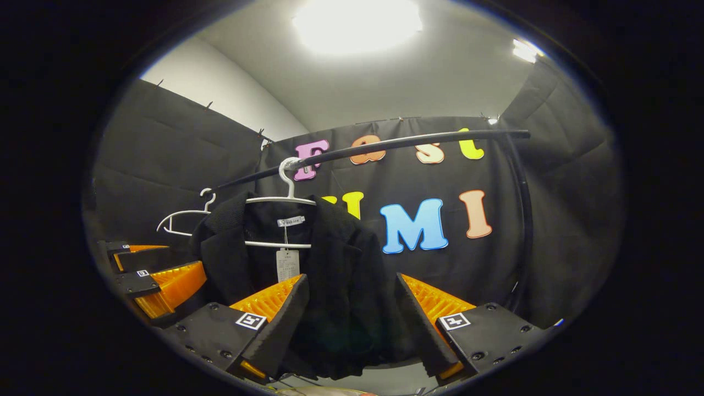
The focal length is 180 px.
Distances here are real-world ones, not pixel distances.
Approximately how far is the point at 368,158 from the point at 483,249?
2.928ft

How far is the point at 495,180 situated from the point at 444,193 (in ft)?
1.174

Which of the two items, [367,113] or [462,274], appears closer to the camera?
[462,274]

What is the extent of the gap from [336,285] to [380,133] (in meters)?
1.089

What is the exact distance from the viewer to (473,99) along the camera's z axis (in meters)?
1.585

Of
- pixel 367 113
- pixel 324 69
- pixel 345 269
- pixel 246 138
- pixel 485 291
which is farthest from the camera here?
pixel 367 113

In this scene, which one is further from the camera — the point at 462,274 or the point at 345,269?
the point at 462,274

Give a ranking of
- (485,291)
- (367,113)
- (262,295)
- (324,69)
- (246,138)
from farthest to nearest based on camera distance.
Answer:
(367,113)
(324,69)
(246,138)
(485,291)
(262,295)

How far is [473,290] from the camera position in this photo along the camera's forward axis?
65.9cm

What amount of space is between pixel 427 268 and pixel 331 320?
0.665 meters

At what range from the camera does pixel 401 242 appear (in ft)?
2.802

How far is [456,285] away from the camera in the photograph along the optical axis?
27.61 inches

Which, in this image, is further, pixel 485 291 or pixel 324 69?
pixel 324 69

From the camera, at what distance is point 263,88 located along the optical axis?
1671 millimetres

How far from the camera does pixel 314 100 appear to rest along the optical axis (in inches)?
79.28

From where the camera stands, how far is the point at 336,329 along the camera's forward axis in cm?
26.5

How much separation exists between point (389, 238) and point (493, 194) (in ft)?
2.163

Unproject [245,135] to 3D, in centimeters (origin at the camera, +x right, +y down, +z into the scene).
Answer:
(-84.7, -59.5, 110.2)

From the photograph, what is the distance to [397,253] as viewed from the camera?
0.846 metres

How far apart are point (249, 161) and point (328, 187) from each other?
0.710 m

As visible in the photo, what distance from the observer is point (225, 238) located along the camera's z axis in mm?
217

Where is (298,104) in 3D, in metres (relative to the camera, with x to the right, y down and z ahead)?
(-0.784, -1.574, 2.080)

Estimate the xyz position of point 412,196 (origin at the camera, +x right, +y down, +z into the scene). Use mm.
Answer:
(314, -36, 906)
